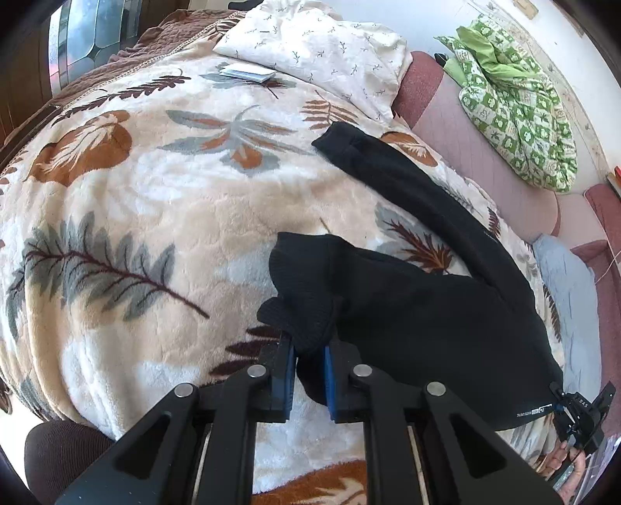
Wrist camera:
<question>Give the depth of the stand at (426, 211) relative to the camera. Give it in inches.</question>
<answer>not in the image</answer>
